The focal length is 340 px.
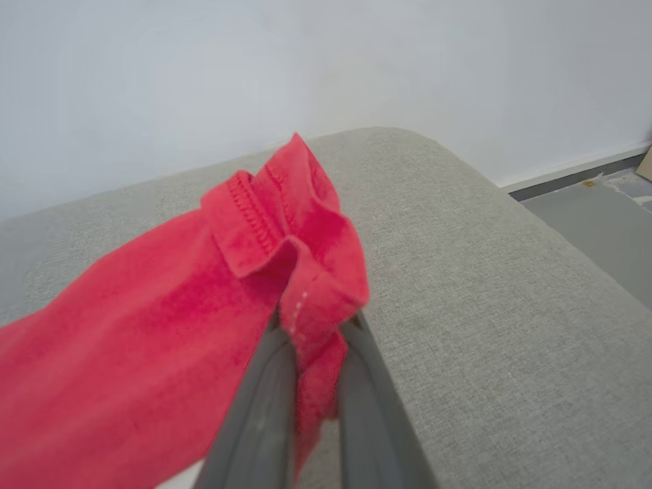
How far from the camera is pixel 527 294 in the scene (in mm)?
179

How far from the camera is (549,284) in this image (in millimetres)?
183

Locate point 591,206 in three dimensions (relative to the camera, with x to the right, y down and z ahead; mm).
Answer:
(552, -78, 679)

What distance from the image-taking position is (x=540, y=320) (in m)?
0.167

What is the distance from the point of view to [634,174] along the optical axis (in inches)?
29.41

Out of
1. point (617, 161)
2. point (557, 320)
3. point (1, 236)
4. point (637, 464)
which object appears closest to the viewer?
point (637, 464)

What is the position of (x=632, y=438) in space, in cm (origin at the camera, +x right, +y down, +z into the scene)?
(12.2, 7.8, 12.7)

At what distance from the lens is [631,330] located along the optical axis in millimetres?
161

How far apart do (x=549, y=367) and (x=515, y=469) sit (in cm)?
5.0

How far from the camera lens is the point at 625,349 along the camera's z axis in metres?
0.154

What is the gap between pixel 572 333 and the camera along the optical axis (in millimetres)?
161

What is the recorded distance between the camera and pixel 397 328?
0.544 feet

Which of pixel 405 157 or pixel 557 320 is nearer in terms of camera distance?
pixel 557 320

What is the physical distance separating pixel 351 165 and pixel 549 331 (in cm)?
18.0

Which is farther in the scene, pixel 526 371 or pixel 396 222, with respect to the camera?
pixel 396 222

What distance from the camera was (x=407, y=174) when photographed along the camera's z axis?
0.865ft

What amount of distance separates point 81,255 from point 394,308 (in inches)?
8.07

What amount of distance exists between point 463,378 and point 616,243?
26.47 inches

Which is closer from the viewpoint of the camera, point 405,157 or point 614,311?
point 614,311

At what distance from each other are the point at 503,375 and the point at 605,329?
6.3cm

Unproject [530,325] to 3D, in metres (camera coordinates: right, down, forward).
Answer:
(0.102, 0.041, 0.166)

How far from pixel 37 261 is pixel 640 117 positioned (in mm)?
1010

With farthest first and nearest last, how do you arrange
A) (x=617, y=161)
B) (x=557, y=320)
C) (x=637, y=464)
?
(x=617, y=161) → (x=557, y=320) → (x=637, y=464)
